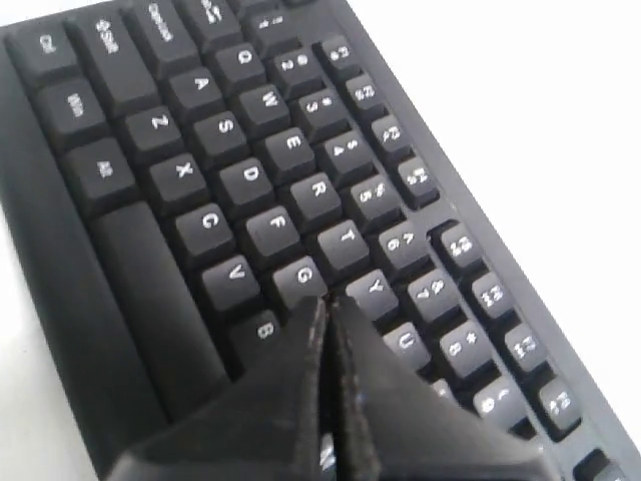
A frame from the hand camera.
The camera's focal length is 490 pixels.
Prompt: Pixel (362, 341) vs the keyboard located at (220, 170): is the first one farther from the camera?
Response: no

Prompt: how far away is pixel (405, 282) from the camera in this shot
Measure in meters.
Response: 0.164 metres

Prompt: How far does the camera sit from pixel (441, 178)? Measure in meters.
Response: 0.184 metres

Prompt: From the camera's point of view, is pixel (240, 288) more than 0.3 metres away?
Response: no

Prompt: What distance separates pixel (22, 34) from the camera? Measure in meters.
Response: 0.164 metres

Prompt: Give me the range from the camera to pixel (149, 252). Measure in meters.
Response: 0.148 metres

Prompt: Report the depth value at pixel (298, 88). Measure in meters.
Response: 0.182 metres

Prompt: Based on this photo, what's the distance between the keyboard located at (220, 170) and pixel (441, 178)? Measure in meters.
Response: 0.081 metres

